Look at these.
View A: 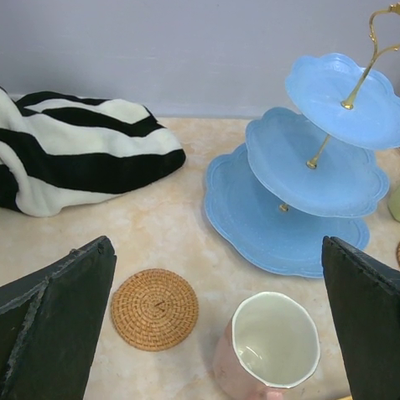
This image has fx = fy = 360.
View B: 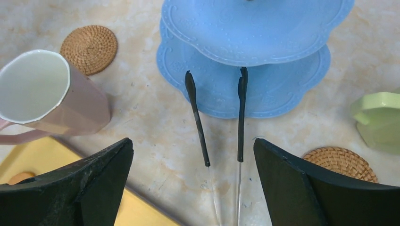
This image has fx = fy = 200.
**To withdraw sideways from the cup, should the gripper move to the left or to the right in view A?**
left

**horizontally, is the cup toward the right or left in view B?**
left

